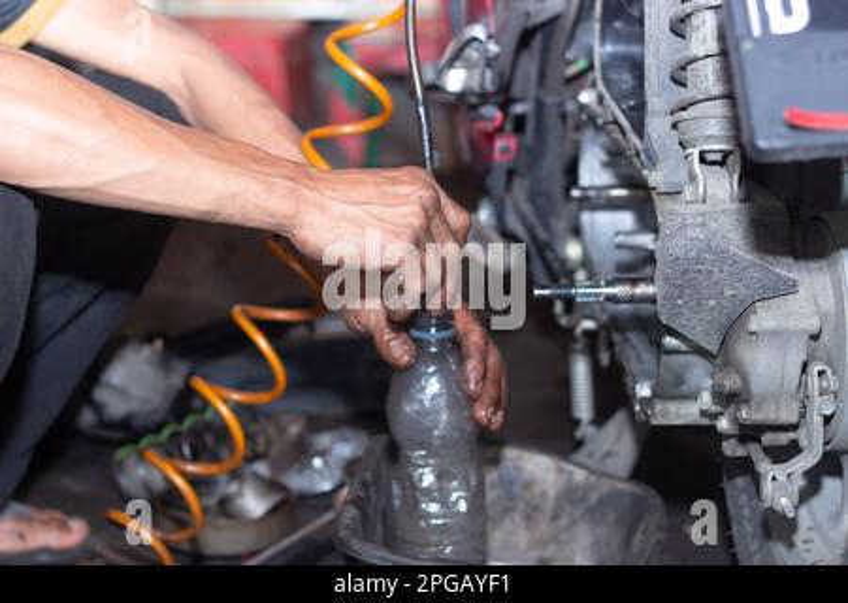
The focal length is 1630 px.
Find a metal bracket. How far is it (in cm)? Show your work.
Location: (807, 438)
Edges: (771, 507), (830, 368)
Span in the image = √((830 - 771)² + (507 - 368)²) = 151 px
Physical span ≈ 9.8 cm
Depth = focal length · physical span / span in the image = 1630 · 9.8 / 151 = 105.8 cm
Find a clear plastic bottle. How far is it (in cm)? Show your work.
Location: (436, 455)
Edges: (428, 315), (441, 558)
Span in the image = √((441 - 428)² + (558 - 315)²) = 243 px
Physical span ≈ 19.2 cm
Depth = focal length · physical span / span in the image = 1630 · 19.2 / 243 = 128.8 cm
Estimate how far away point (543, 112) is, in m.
1.492
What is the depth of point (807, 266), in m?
1.069
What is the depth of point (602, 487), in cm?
132.5
